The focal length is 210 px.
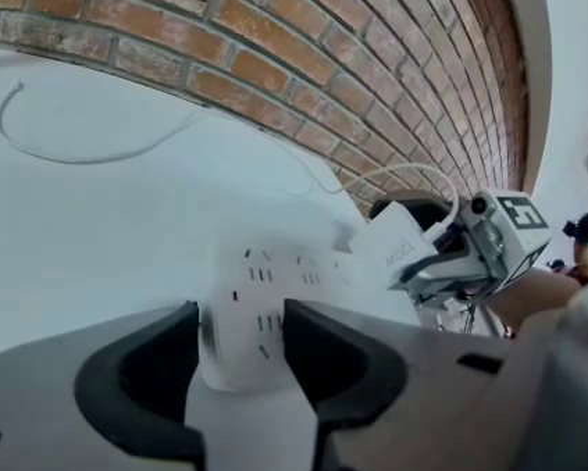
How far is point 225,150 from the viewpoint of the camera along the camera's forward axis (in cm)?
25.5

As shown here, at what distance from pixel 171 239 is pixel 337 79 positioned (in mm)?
409

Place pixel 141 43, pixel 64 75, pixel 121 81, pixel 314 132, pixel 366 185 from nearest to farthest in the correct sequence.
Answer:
pixel 64 75 → pixel 141 43 → pixel 121 81 → pixel 314 132 → pixel 366 185

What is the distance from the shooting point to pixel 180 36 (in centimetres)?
19.7

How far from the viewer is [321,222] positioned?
0.968 ft

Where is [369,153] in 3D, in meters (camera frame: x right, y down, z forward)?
(0.206, -0.209, 0.534)

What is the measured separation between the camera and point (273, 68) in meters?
0.292

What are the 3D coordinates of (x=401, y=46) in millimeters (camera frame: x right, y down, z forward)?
(245, -367, 321)

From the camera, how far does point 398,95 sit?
416mm

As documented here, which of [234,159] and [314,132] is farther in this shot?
[314,132]

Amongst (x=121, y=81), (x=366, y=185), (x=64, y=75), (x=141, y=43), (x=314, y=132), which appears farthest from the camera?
(x=366, y=185)

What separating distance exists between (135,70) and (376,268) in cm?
42.8

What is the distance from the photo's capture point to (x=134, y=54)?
186mm

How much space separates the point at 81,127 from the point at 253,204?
20.3cm

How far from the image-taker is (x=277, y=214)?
24.1 centimetres

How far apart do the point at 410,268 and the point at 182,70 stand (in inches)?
15.70

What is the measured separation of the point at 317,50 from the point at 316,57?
0.013 meters

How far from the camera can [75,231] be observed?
0.089 meters

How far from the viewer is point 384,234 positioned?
18.9cm

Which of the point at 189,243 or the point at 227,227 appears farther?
the point at 227,227

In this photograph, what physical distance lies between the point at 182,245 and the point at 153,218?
3.1 centimetres

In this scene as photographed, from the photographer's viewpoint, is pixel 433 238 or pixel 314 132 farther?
pixel 314 132

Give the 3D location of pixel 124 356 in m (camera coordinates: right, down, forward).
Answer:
(-0.051, 0.042, 0.051)
